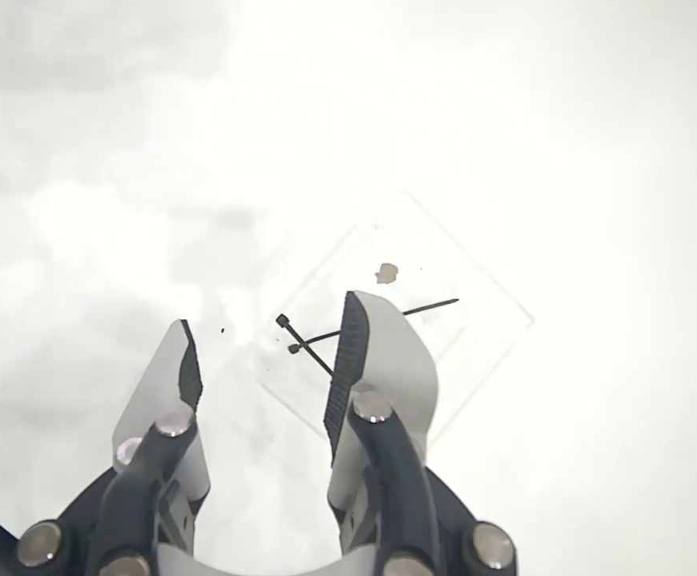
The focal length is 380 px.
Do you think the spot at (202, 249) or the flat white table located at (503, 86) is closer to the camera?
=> The spot at (202, 249)
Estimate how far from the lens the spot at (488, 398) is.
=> 25.0cm
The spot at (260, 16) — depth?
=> 21.2cm
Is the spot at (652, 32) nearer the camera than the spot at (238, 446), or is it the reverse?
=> The spot at (238, 446)
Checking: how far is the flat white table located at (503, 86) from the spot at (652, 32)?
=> 13.6cm
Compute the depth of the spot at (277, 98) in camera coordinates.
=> 21.5cm
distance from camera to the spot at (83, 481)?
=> 18.1cm
